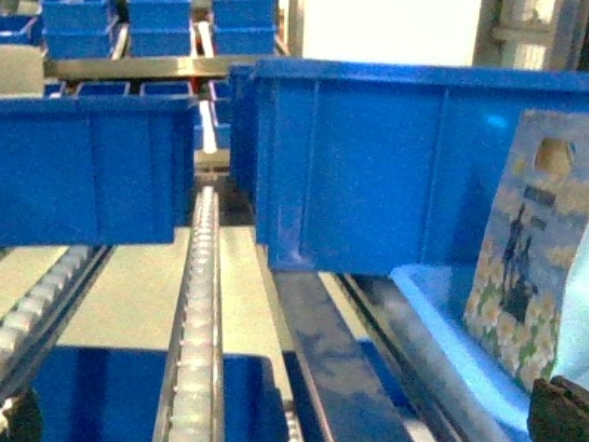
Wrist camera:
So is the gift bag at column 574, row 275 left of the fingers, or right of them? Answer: Right.
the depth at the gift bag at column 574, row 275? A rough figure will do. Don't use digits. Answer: Thirty centimetres.
